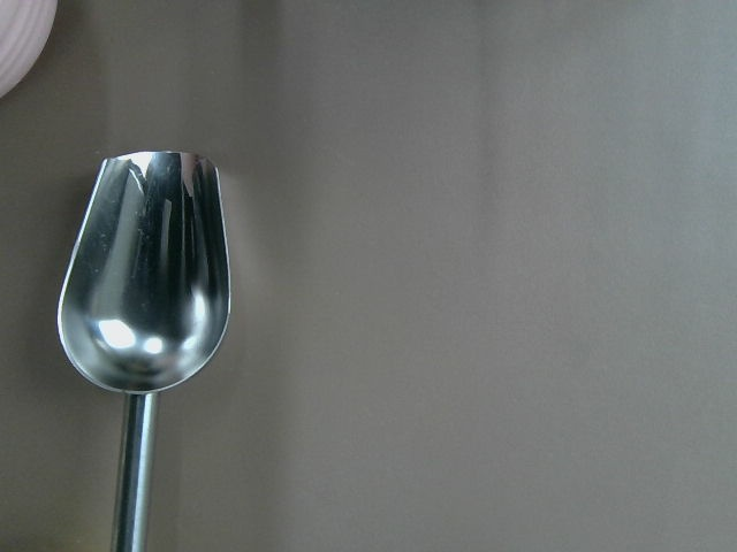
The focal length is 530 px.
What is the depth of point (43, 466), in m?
0.347
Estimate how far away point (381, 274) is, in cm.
34.4
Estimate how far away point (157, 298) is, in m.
0.317
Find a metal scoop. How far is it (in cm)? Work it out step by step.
Pixel: (144, 304)
Edge pixels: (59, 326), (202, 366)
Span in the image = sqrt((202 - 59)**2 + (366 - 326)**2) = 148 px
Physical span ~ 8.2 cm
Depth = focal length * physical span / span in the image = 530 * 8.2 / 148 = 29.4 cm
